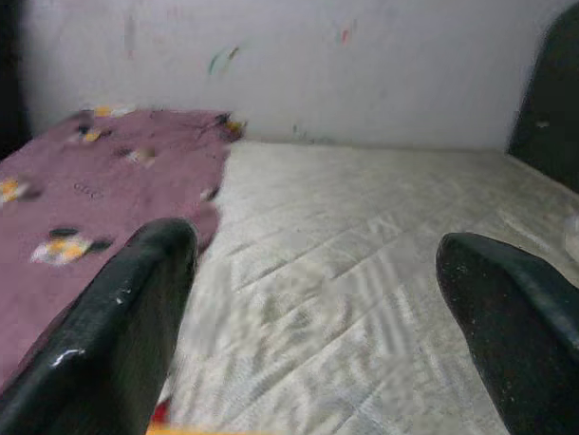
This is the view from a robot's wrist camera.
Q1. which is nearer, the spot at column 121, row 320 or the spot at column 210, row 310
A1. the spot at column 121, row 320

Q2. In three-dimensional space, how far apart are the spot at column 210, row 310 and the spot at column 42, row 198? [metres]
A2. roughly 0.542 m

Q3. Tell me: the spot at column 302, row 281 or the spot at column 220, row 156, which is nearer the camera?
A3. the spot at column 302, row 281

Q4. Going by depth from the camera, is the spot at column 232, row 52 the nearer one relative to the spot at column 475, row 274?
A4. no

Q5. Please report the distance between the lens and the spot at column 42, row 198. [metres]
A5. roughly 0.884 m

